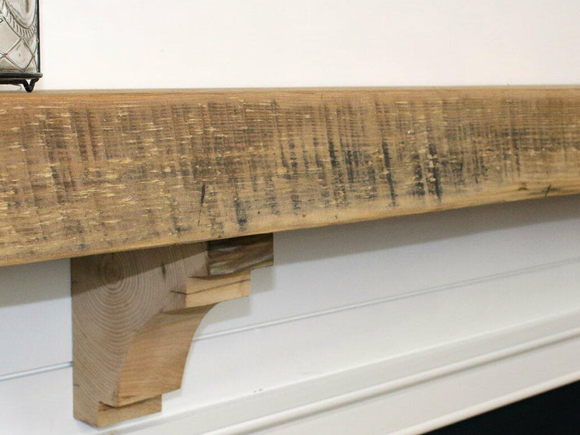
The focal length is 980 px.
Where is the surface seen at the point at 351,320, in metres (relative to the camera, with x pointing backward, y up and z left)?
(-1.09, -0.11, -0.07)

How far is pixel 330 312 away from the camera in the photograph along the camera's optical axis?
1065mm

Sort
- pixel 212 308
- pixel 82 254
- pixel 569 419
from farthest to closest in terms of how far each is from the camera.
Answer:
pixel 569 419 > pixel 212 308 > pixel 82 254

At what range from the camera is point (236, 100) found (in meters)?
0.66

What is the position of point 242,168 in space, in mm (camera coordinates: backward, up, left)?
(-663, 33, 32)

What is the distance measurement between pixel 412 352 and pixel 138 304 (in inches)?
17.4

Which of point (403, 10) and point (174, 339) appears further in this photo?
point (403, 10)

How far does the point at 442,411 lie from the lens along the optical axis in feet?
3.90

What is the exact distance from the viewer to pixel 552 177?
868 mm

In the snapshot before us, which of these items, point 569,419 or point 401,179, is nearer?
point 401,179

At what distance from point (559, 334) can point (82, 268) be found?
72 centimetres

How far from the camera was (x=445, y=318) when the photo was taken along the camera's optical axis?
119 centimetres

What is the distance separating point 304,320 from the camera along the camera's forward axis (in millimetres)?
1041

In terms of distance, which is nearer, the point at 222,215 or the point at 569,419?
the point at 222,215

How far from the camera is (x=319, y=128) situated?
70 cm

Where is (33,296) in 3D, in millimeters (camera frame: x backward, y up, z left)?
(-846, -69, 224)

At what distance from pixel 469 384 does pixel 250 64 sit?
0.51 m

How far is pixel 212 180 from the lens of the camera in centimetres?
65

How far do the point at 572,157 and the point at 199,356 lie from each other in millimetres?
400

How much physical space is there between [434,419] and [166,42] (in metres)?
0.57

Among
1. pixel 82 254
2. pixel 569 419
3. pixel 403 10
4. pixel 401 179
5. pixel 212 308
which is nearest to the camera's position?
pixel 82 254

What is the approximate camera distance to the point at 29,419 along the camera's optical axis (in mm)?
852

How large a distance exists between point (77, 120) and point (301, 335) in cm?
52
